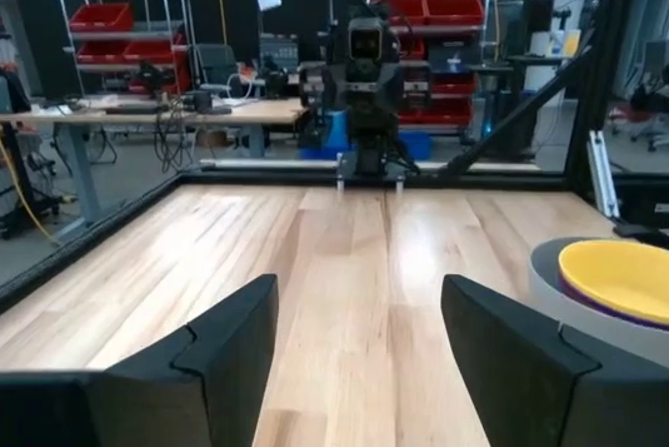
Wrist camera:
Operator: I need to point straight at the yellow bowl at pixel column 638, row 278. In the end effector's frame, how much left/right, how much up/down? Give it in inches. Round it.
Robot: right: 11, down: 4
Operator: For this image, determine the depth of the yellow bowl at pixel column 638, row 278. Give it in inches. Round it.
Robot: 14
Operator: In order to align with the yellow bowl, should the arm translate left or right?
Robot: right
